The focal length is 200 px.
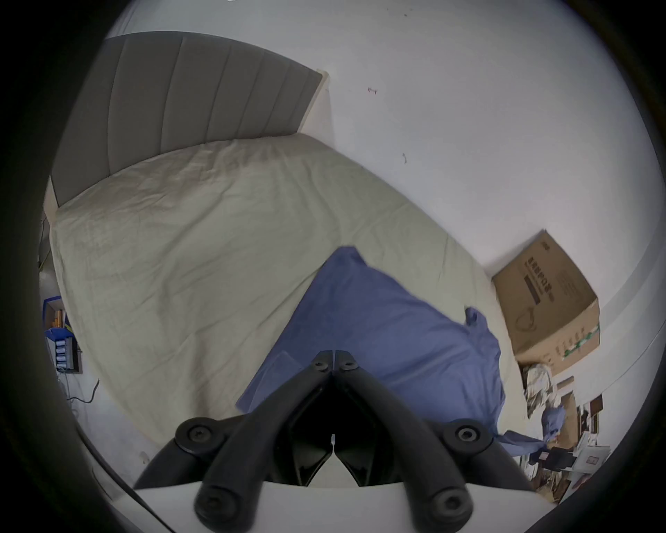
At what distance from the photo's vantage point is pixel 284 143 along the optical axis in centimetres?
70.3

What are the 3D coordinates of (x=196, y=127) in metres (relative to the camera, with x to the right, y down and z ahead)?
(-0.405, -0.411, 0.388)

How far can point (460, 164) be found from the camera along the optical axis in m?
0.77

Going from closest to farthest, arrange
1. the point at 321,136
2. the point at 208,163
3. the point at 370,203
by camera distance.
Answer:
the point at 208,163 → the point at 370,203 → the point at 321,136

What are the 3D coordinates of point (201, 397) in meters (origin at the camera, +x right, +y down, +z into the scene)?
(-0.144, 0.142, 0.152)

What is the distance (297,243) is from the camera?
0.37 m

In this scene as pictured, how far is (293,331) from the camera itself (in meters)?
0.26

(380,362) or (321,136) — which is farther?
(321,136)

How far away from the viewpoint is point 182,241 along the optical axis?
0.820ft

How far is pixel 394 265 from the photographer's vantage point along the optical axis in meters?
0.48

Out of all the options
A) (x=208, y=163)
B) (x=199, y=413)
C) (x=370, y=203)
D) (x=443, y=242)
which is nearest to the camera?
(x=199, y=413)

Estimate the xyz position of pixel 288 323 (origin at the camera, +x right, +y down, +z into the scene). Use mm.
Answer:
(-62, 79, 263)

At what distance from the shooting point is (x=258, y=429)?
4.5 centimetres

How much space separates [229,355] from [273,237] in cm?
22.0

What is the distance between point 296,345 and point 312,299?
8.1cm

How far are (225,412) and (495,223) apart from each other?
131.0 centimetres

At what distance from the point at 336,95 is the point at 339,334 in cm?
111.9

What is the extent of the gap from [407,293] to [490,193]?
871 millimetres

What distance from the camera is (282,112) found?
2.228ft

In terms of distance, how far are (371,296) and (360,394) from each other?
309 mm

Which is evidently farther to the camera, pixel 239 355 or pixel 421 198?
pixel 421 198

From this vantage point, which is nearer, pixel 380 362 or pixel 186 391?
pixel 186 391

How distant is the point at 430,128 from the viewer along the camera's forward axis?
0.73m
